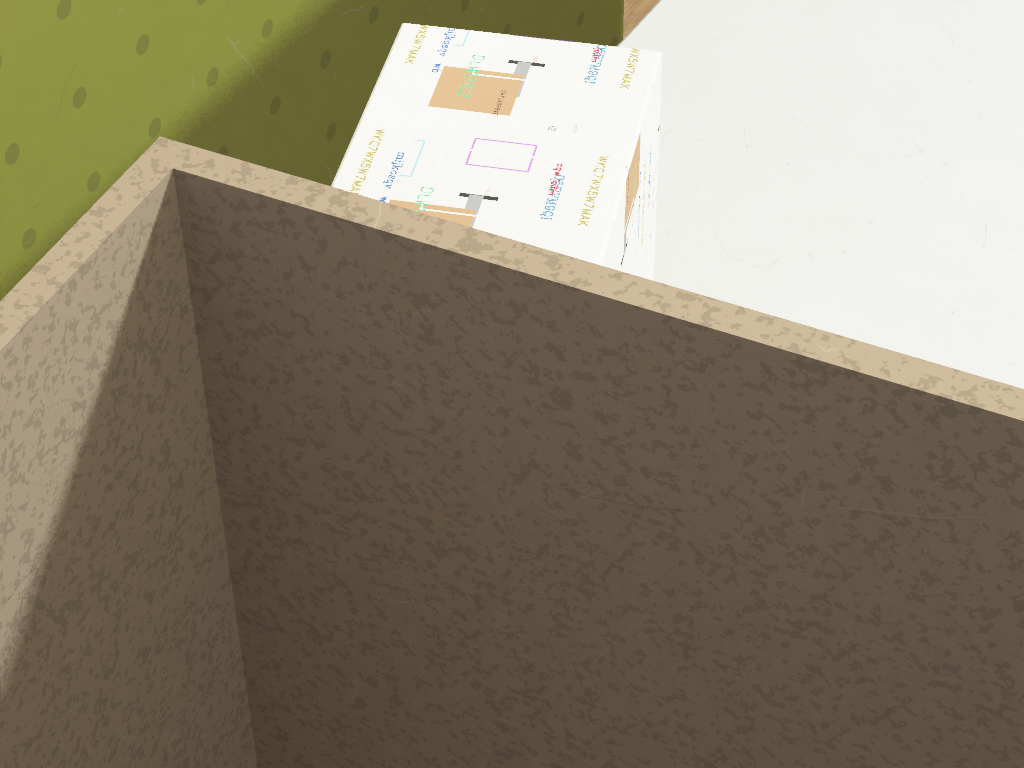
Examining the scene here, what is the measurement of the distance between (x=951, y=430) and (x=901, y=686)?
2.83 inches

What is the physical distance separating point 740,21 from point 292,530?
426mm

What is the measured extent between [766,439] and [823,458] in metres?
0.011

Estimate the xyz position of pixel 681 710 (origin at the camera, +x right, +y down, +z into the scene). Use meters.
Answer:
(0.037, 0.070, 0.494)

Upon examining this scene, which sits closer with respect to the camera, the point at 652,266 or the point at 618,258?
the point at 618,258

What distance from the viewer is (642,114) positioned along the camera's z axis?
518 mm

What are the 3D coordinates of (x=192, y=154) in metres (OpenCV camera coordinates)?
(-0.064, -0.046, 0.459)

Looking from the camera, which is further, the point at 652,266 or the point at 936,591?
the point at 652,266

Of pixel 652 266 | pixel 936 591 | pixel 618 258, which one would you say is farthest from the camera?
pixel 652 266

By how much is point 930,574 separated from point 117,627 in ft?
0.572

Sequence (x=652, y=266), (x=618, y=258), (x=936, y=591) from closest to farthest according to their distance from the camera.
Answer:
1. (x=936, y=591)
2. (x=618, y=258)
3. (x=652, y=266)

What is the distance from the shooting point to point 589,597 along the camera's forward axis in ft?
1.586

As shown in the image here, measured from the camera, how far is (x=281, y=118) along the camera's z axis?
1238 mm

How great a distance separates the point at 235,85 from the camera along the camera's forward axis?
1185 millimetres

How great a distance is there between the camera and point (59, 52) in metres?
1.041

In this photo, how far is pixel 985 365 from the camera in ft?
2.412

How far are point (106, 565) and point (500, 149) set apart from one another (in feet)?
0.412

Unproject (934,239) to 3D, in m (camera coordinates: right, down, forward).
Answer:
(0.144, -0.049, 0.782)

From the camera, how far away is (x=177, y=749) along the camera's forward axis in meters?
0.538

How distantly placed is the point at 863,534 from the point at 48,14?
26.71 inches

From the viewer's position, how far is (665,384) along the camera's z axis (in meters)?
0.433

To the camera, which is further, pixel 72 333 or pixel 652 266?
pixel 652 266

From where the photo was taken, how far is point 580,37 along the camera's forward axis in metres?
1.556
